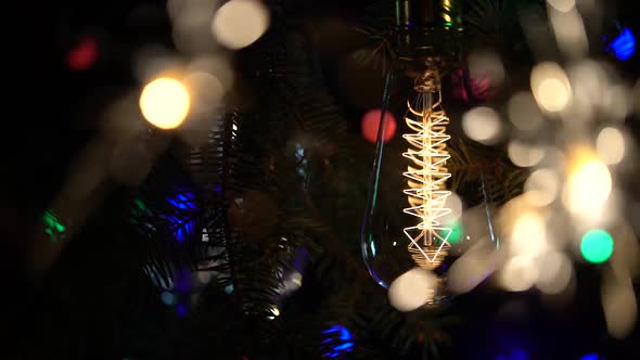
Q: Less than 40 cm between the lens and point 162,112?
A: Nope.
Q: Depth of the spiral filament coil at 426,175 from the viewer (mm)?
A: 507 mm.
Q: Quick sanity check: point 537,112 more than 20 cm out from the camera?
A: Yep.
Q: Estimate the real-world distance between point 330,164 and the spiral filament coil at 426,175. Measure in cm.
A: 10.4 cm.
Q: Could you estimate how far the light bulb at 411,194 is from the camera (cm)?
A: 49.4 cm.
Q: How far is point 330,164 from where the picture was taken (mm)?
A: 600 mm.
